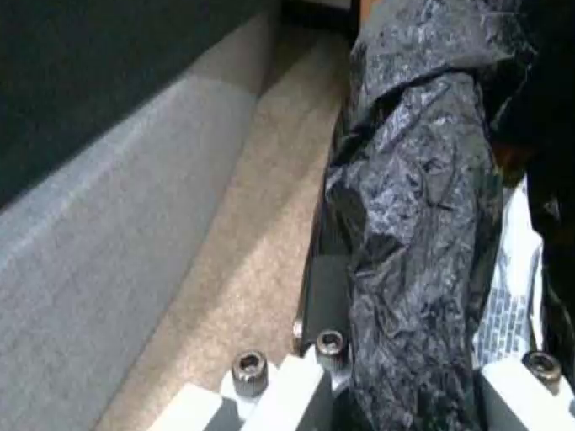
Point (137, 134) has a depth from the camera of 40.7 centimetres.
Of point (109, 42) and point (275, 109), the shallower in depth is point (109, 42).
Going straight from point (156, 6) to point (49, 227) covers 16.3 centimetres.
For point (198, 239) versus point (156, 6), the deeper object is point (198, 239).
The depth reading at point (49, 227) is 33.3 centimetres.
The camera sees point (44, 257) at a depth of 33.1 centimetres.
